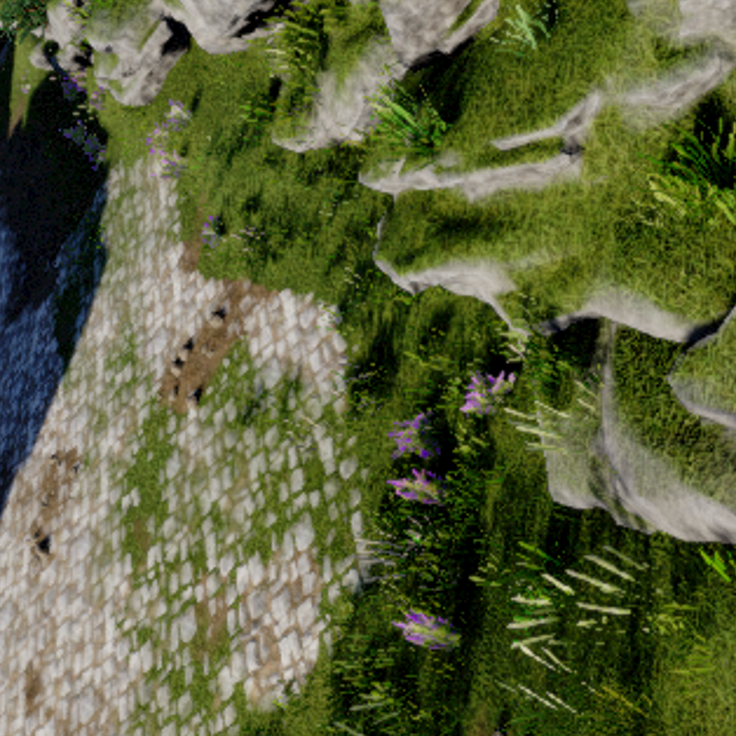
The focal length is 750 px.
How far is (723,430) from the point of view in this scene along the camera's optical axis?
17.2ft

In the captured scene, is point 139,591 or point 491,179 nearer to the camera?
point 491,179

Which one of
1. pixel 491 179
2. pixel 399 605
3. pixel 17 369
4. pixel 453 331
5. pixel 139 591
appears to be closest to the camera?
pixel 491 179

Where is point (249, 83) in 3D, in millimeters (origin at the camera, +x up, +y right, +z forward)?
(5887, -2393, 15267)

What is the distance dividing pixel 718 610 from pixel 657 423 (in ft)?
4.44

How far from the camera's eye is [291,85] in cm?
1238

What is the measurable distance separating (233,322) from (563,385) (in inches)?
341

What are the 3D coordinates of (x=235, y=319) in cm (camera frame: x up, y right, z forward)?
(99, -230, 1431)

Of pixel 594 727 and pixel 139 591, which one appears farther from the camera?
pixel 139 591

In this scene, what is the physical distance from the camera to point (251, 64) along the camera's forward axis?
15.3 meters

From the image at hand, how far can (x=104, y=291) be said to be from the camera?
1855 cm

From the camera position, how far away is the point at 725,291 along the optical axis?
17.2 ft

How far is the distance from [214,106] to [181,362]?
17.9ft

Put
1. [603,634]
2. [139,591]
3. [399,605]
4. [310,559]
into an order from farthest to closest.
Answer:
[139,591], [310,559], [399,605], [603,634]

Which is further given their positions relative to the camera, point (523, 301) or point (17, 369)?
point (17, 369)

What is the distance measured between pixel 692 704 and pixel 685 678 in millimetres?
162

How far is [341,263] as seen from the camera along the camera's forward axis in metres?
12.5

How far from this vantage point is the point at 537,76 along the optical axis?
6707 millimetres

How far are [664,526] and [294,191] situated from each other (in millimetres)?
9758

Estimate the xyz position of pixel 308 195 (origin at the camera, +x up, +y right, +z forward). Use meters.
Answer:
(3.15, -1.03, 13.55)

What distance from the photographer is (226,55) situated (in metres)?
16.0

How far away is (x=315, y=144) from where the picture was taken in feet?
44.0

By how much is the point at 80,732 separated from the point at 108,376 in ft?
20.9
